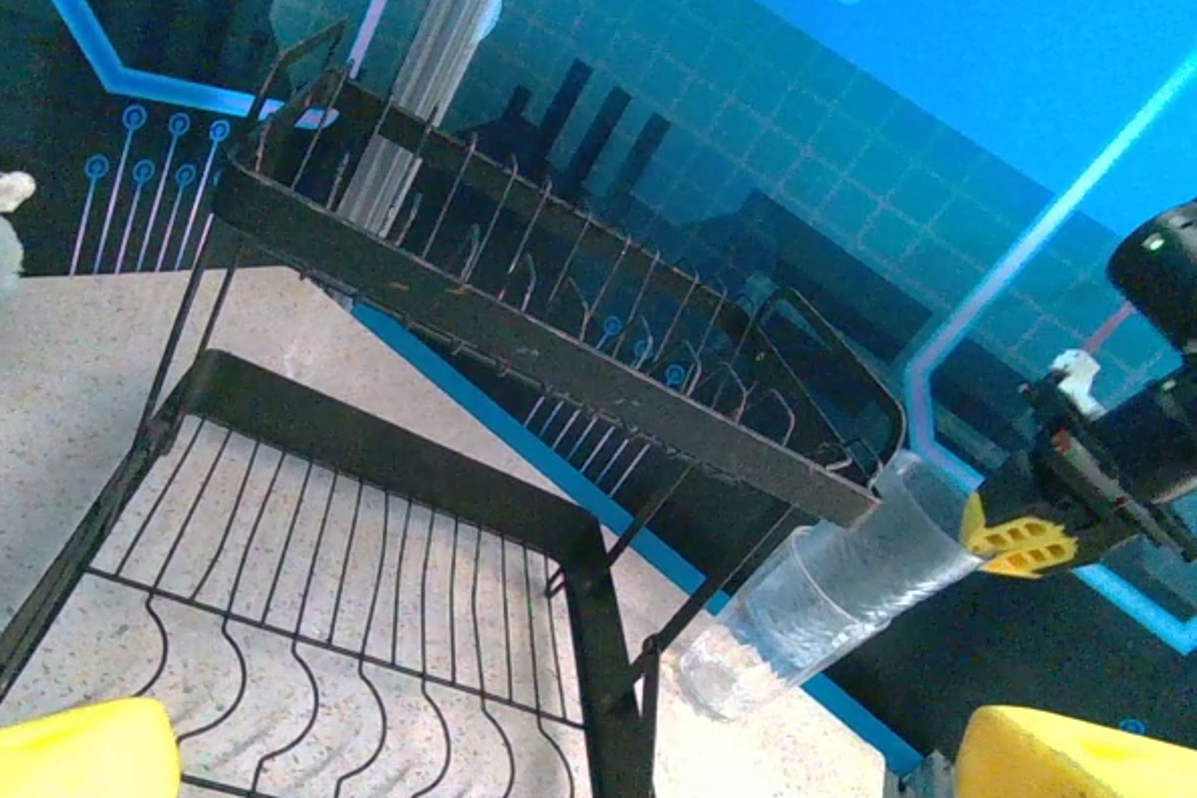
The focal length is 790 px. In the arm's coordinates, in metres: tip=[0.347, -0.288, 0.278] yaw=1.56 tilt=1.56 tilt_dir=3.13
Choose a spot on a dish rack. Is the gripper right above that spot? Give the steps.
Dish rack: at (371, 623)
Spot straight below the gripper: below the picture
Error right in the picture ≈ 0.013 m
Error up in the picture ≈ 0.294 m
Picture right, in the arm's axes = (cos(yaw), sin(yaw)) = (cos(1.56), sin(1.56)) = (0.011, 1.000)
Picture up, in the arm's axes = (-sin(yaw), cos(yaw)) = (-1.000, 0.011)
Move = error right · picture right + error up · picture up = 0.013 · (0.011, 1.000) + 0.294 · (-1.000, 0.011) = (-0.294, 0.016) m
Target = tip + move = (0.347, -0.288) + (-0.294, 0.016) = (0.053, -0.272) m
Distance to move = √((-0.294)² + 0.016²) = 0.294 m
Lined up (within 0.02 m)? 0.294 ≥ 0.02, so no
